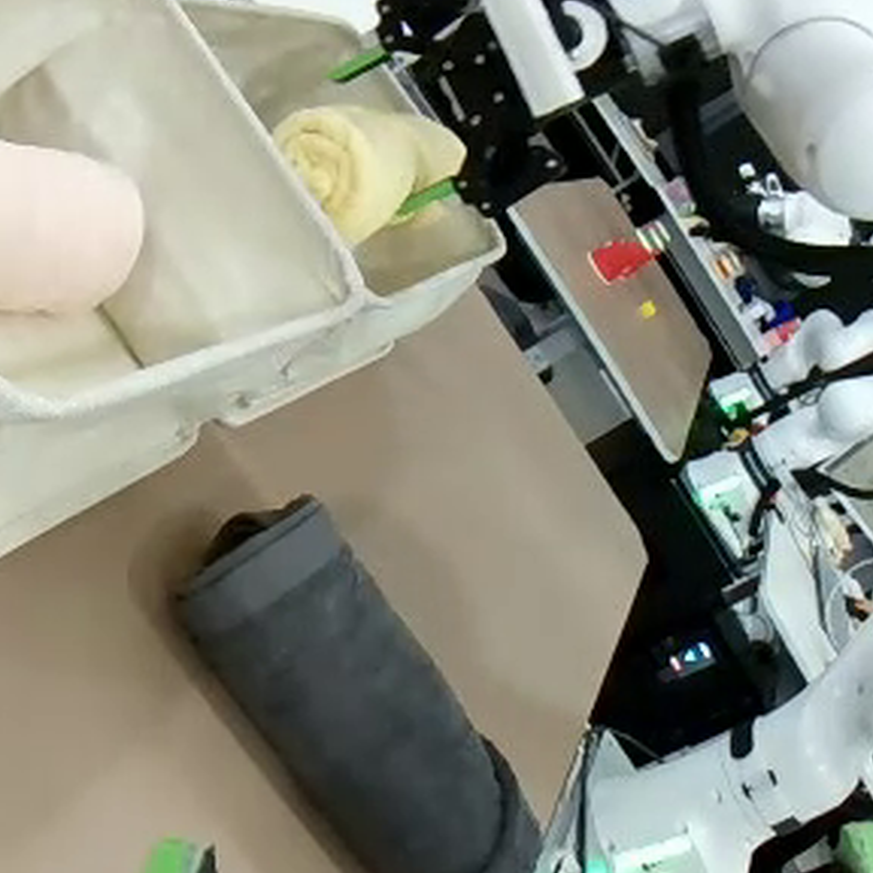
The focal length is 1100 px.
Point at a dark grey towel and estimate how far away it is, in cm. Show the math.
Position in the image: (362, 741)
Edge pixels: (285, 770), (435, 662)
Apparent span = √((435 − 285)² + (770 − 662)²) = 185 px
True span ≈ 8.8 cm
Distance = focal length × true span ÷ apparent span = 1100 × 8.8 ÷ 185 = 52.3 cm
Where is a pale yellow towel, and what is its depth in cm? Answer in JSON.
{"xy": [362, 156], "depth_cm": 58.4}
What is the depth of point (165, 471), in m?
0.539
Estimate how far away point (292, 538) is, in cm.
47.9
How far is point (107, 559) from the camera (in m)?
0.471
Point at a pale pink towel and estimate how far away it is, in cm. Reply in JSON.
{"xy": [1, 225], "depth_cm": 41.3}
